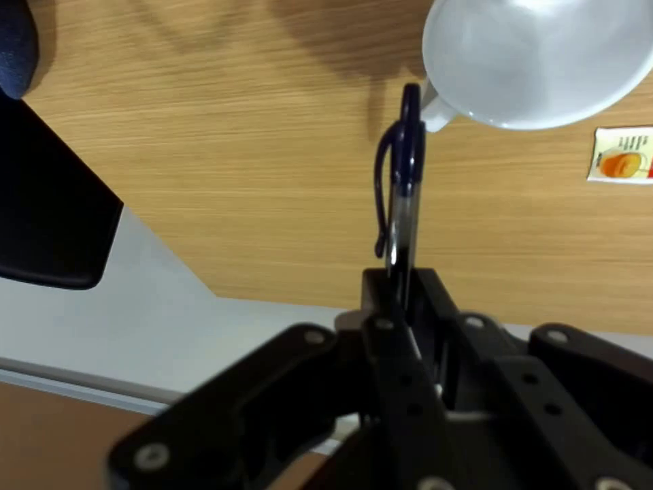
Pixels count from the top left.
1. Tell me how far into the scene the surface at column 134, row 324 sits, measured from the camera. I need it in cm.
89.8 cm from the camera.
2. Which is the far one, the surface at column 609, row 46 or the surface at column 128, row 314?
The surface at column 128, row 314 is the farther one.
3. Find the depth of the surface at column 241, row 54. I need it in cm.
37.6 cm from the camera.
4. What's the as-the-crow-flies distance from the surface at column 179, row 354 to the surface at column 179, row 425 (cm)?
My estimate is 78.7 cm.
5. Give the depth of the surface at column 179, row 354 relative to the camera. I need it in cm.
83.0 cm or so.
6. how far away is the surface at column 104, row 398 from the camera in this shot
I need it in cm.
Somewhere near 81.6 cm.
